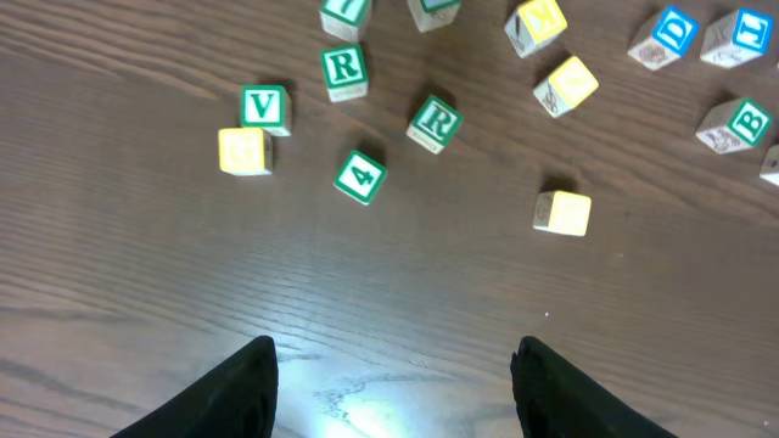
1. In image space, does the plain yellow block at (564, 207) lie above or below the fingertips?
above
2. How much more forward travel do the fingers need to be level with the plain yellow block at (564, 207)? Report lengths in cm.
20 cm
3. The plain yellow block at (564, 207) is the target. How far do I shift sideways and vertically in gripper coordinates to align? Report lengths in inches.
5 in right and 2 in down
